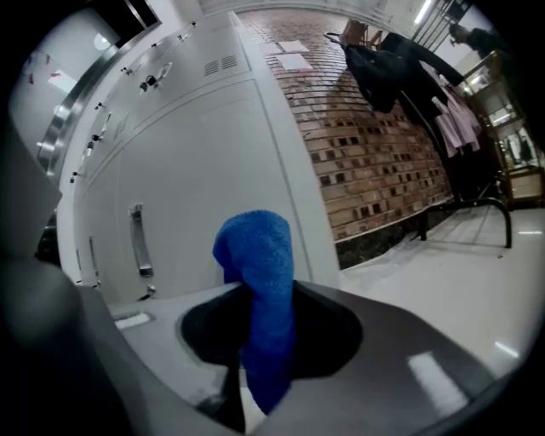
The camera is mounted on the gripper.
(1) How far is the cloth at (256, 265) from me, looking through this camera?
[a] 0.250 meters
[b] 0.144 meters
[c] 0.083 meters
Solution: c
(2) Which has more distance from the camera: the point at (381, 139) or the point at (233, 155)?
[a] the point at (233, 155)
[b] the point at (381, 139)
Solution: b
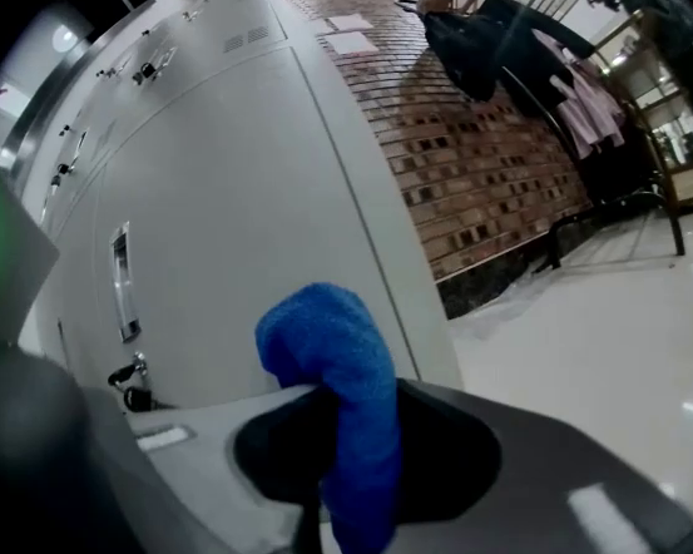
(3) How far is the blue cloth at (337, 369) from me, looking through this camera?
[a] 0.054 meters
[b] 0.082 meters
Solution: b
(4) Which has more distance from the camera: the point at (508, 227) or the point at (228, 233)?
[a] the point at (508, 227)
[b] the point at (228, 233)
Solution: a
